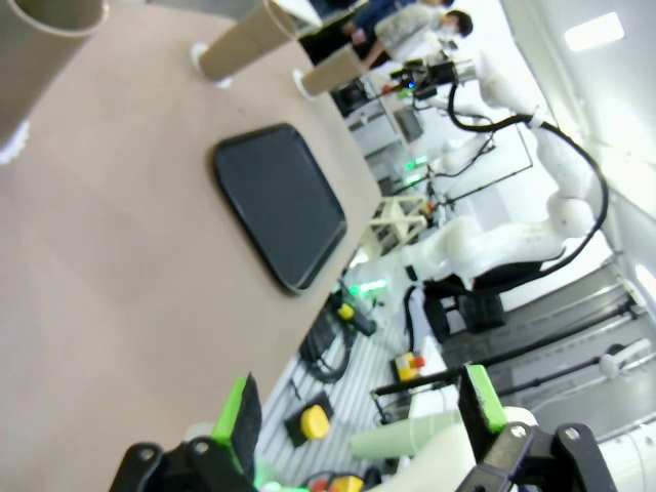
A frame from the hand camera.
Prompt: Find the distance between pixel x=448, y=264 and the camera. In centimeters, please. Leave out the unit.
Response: 103.9

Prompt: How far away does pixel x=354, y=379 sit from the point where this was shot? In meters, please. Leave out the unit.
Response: 0.919

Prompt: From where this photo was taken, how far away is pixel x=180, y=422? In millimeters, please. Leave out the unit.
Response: 317

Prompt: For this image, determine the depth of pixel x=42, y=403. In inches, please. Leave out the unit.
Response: 8.3

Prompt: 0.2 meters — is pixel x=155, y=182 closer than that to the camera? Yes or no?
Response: no

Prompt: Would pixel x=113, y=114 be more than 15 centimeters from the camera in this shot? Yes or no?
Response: yes

